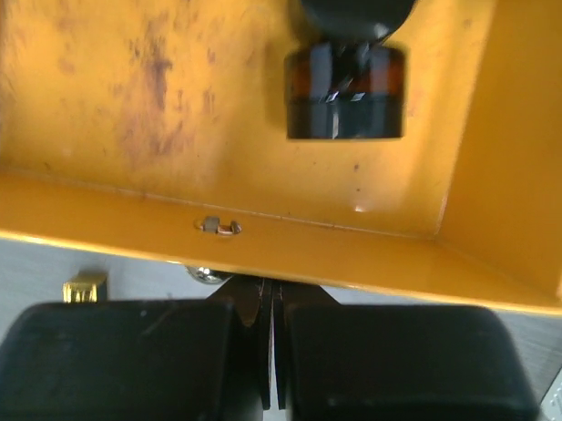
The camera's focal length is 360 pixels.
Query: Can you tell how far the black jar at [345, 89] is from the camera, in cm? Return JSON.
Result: {"value_cm": 12.8}
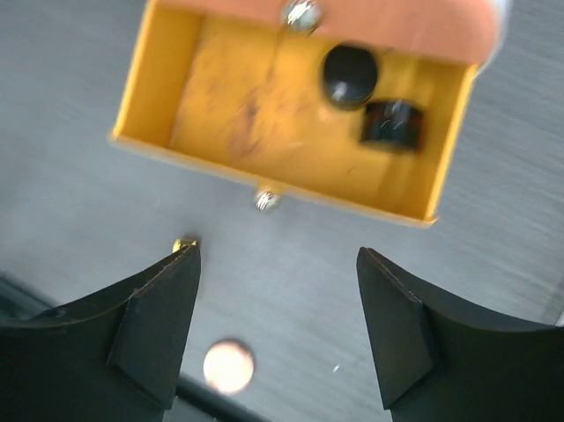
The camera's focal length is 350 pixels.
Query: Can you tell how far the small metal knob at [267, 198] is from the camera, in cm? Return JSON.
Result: {"value_cm": 25.4}
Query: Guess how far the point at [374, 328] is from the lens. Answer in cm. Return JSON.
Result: {"value_cm": 12.0}
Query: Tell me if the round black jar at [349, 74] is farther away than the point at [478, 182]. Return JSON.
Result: {"value": false}
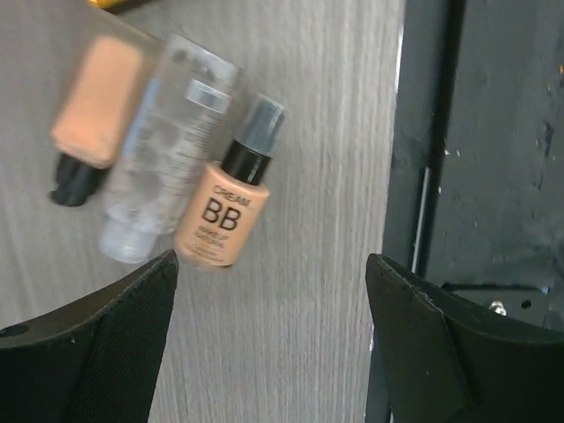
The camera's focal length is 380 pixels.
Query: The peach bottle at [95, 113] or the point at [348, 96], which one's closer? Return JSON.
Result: {"value": "peach bottle at [95, 113]"}
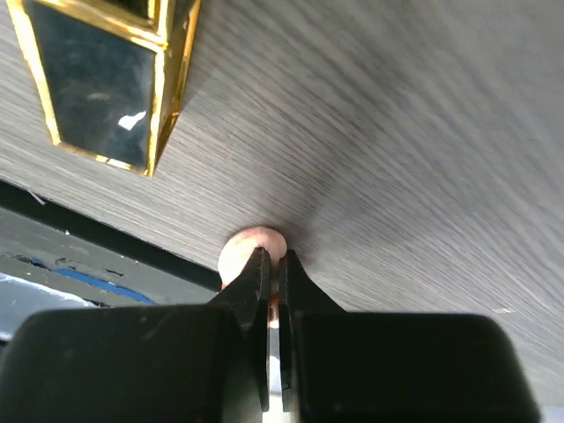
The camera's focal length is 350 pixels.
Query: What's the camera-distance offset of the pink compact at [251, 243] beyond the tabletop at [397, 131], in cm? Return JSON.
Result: {"value_cm": 5.0}
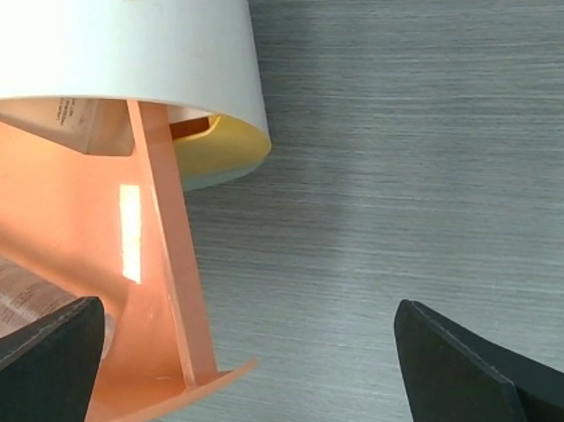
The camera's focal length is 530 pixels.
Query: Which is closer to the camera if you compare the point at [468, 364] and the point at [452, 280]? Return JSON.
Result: {"value": "point at [468, 364]"}
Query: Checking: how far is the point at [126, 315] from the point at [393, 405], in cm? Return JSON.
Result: {"value_cm": 22.6}
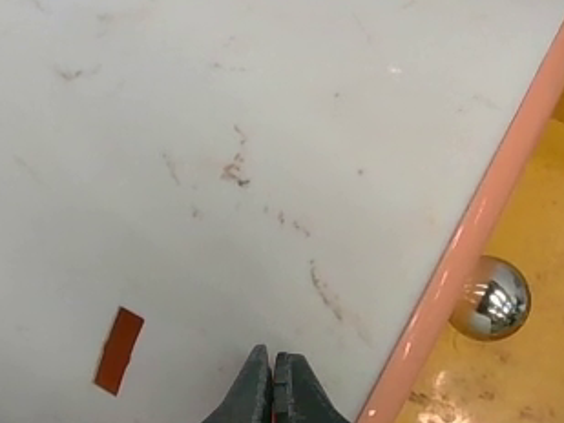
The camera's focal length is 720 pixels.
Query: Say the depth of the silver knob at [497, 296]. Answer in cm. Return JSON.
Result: {"value_cm": 18.1}
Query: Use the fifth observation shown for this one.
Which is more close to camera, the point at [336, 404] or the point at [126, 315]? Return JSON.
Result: {"value": "point at [126, 315]"}
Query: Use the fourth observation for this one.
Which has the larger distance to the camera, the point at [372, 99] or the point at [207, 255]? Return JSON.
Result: {"value": "point at [207, 255]"}
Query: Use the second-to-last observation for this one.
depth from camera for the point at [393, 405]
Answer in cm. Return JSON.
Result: {"value_cm": 35.8}
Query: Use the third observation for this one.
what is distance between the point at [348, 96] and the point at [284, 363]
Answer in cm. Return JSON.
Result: {"value_cm": 18.0}
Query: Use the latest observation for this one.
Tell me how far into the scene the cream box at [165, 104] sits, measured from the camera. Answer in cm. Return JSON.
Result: {"value_cm": 15.1}
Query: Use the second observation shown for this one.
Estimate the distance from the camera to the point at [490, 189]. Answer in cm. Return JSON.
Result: {"value_cm": 36.9}
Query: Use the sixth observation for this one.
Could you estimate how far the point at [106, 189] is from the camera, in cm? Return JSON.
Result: {"value_cm": 15.0}
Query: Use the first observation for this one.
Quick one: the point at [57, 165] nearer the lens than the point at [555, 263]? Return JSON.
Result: {"value": false}
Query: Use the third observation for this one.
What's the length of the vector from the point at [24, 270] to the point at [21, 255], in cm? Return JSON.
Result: {"value_cm": 1.0}
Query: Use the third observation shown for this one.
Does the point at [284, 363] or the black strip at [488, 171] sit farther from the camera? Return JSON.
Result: {"value": "point at [284, 363]"}
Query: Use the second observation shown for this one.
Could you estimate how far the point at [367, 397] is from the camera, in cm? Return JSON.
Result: {"value_cm": 39.4}
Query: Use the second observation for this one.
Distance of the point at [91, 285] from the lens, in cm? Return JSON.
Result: {"value_cm": 42.6}
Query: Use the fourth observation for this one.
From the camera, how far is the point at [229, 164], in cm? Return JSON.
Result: {"value_cm": 10.8}
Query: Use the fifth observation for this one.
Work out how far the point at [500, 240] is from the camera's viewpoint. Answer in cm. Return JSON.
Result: {"value_cm": 34.4}
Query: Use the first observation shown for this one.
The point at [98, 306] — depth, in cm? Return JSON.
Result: {"value_cm": 3.6}
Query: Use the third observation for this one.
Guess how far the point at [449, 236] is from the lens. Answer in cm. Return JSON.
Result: {"value_cm": 23.6}
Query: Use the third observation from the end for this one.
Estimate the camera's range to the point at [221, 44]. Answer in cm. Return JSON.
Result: {"value_cm": 7.4}
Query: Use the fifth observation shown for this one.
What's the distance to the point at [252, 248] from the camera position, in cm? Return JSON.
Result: {"value_cm": 38.1}
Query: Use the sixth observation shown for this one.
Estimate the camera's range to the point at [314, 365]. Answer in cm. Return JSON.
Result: {"value_cm": 14.6}
